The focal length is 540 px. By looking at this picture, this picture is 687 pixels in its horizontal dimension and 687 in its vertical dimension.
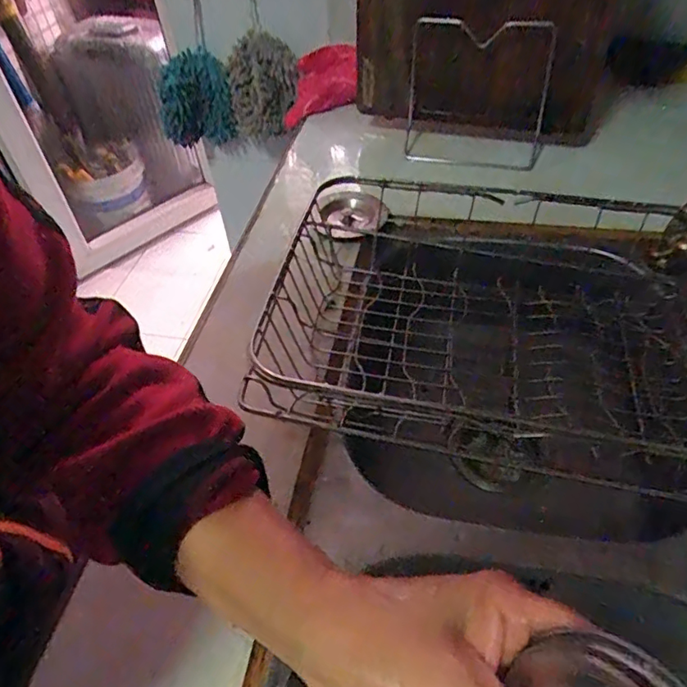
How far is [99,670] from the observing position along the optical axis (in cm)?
30.1

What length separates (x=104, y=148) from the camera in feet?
5.523

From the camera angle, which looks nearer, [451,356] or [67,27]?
[451,356]

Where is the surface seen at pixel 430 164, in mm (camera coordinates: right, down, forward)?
(106, -218, 659)

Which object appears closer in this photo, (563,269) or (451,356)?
(451,356)

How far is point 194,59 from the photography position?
94.0 centimetres

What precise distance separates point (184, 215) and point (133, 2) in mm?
680

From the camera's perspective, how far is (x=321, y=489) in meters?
0.393

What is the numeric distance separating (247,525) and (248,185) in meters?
0.918

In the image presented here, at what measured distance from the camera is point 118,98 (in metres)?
1.742

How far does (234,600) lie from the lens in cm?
22.3

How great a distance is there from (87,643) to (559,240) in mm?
513

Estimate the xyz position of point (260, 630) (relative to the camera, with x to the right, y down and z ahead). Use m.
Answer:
(-0.033, 0.116, 0.218)

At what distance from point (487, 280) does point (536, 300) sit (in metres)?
0.047

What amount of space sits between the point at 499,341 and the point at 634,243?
17.4 cm

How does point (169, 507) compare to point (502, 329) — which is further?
point (502, 329)

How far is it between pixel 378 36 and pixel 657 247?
387mm

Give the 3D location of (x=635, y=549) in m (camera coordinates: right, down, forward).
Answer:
(0.195, 0.138, 0.361)

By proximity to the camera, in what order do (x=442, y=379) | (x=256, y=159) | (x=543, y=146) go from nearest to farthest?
(x=442, y=379)
(x=543, y=146)
(x=256, y=159)

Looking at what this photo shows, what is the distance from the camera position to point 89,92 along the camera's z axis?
174.7cm

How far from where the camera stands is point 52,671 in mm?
299

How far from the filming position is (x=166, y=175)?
6.046 feet

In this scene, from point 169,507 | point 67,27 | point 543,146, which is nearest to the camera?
point 169,507
